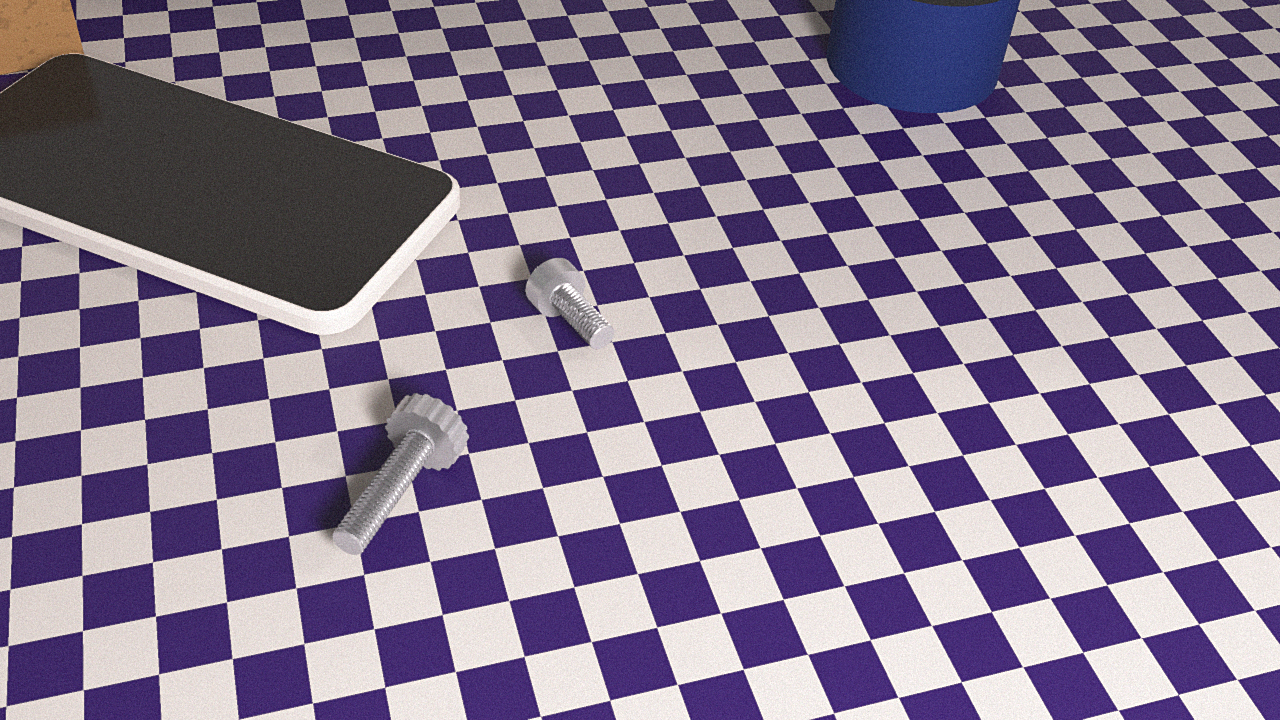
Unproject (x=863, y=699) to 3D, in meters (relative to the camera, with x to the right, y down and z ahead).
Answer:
(0.048, 0.073, 0.291)

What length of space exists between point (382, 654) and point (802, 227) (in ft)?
0.608

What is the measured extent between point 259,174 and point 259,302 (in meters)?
0.054

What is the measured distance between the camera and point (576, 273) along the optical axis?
0.366 m

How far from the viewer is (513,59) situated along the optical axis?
463 millimetres

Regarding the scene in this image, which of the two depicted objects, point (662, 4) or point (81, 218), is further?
point (662, 4)

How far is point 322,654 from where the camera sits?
292mm

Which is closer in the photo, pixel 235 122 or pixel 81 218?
pixel 81 218

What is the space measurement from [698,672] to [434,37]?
26.5cm

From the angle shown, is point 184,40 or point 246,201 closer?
point 246,201

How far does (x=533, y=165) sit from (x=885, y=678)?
200mm

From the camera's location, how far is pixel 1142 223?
1.367 feet

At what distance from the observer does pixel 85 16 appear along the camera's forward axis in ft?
1.533

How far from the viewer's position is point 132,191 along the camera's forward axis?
388 millimetres

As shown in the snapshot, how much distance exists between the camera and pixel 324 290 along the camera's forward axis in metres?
0.362

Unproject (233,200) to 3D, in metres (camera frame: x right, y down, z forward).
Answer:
(-0.116, -0.046, 0.387)

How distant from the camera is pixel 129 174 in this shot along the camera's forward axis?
0.393 m
